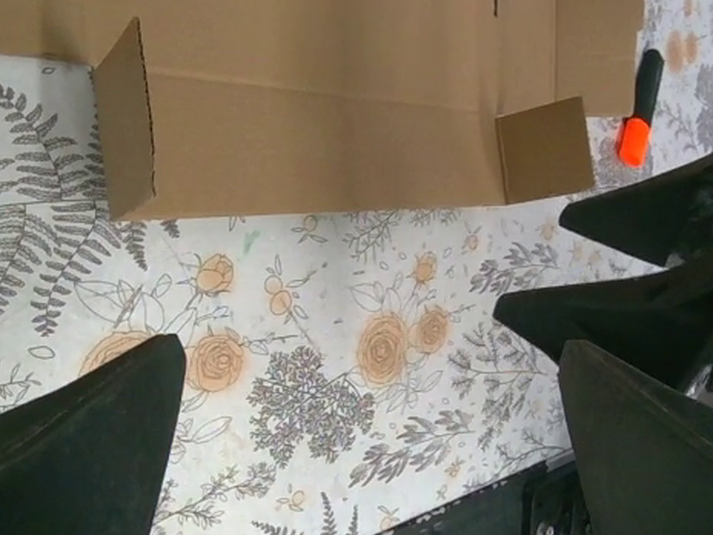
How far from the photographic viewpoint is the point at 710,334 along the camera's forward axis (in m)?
0.21

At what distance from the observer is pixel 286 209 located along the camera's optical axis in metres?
0.31

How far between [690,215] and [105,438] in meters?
0.26

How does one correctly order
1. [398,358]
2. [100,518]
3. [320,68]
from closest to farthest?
[100,518] < [320,68] < [398,358]

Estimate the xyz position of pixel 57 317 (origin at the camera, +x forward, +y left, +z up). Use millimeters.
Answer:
(251, 112, -19)

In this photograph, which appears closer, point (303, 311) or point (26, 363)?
point (26, 363)

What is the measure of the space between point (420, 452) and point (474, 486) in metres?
0.07

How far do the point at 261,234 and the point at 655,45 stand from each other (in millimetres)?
448

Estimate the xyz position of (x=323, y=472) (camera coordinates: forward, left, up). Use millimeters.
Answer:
(348, 17, -108)

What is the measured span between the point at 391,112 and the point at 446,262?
10.0cm

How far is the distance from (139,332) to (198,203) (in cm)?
5.9

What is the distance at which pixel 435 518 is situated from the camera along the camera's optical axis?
1.355 ft

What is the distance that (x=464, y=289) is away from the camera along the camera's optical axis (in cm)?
41.8

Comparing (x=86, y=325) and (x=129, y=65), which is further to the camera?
(x=86, y=325)

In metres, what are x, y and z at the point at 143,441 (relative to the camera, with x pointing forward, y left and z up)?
(0.126, 0.040, -0.033)

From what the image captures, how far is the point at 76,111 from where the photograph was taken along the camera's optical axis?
9.83 inches

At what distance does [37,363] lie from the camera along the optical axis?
24.8 centimetres

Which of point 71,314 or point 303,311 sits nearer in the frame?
point 71,314

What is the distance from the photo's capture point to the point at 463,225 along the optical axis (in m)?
0.41

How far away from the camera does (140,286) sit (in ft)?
0.89

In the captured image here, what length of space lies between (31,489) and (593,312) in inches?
8.14

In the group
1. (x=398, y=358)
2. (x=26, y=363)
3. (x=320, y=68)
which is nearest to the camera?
(x=26, y=363)

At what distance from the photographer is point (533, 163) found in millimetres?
404
